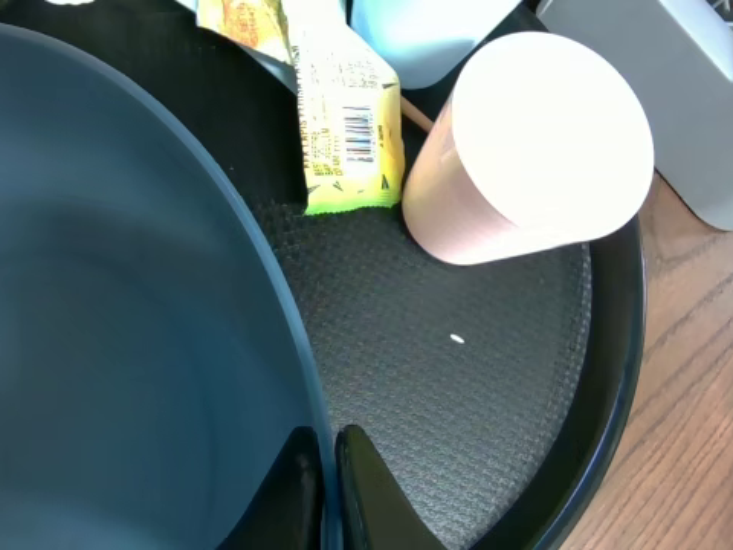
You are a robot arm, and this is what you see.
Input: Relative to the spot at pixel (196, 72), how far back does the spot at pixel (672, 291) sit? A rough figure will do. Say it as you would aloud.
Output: fifty-four millimetres
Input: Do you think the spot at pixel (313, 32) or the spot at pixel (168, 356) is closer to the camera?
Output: the spot at pixel (168, 356)
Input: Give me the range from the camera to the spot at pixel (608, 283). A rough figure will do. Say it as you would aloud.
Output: two hundred sixty-two millimetres
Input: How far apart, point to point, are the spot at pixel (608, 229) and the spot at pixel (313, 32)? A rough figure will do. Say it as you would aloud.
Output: one hundred forty-one millimetres
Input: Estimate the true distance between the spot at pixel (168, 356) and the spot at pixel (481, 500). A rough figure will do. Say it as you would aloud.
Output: one hundred sixty-one millimetres
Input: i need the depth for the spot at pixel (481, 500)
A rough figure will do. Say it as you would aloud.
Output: two hundred twenty-five millimetres
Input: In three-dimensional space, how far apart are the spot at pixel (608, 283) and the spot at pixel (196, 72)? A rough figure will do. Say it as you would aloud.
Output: two hundred thirty millimetres
